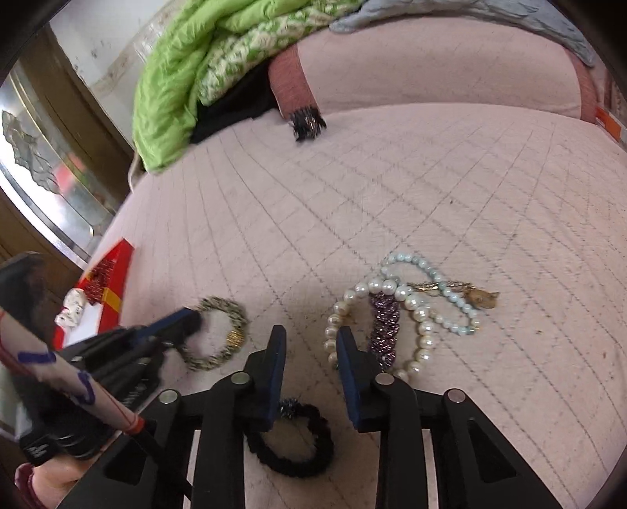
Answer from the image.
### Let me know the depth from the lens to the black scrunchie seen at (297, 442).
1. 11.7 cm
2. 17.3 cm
1

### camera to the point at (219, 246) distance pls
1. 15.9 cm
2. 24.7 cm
2

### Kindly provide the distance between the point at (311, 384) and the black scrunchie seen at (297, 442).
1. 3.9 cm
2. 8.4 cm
1

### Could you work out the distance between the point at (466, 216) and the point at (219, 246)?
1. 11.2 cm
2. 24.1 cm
2

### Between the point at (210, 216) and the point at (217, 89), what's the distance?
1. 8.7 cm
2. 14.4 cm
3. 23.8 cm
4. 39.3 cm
4

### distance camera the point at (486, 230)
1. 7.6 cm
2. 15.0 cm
2

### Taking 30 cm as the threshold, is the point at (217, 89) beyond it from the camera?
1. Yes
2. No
1

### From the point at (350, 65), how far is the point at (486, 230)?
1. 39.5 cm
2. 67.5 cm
1

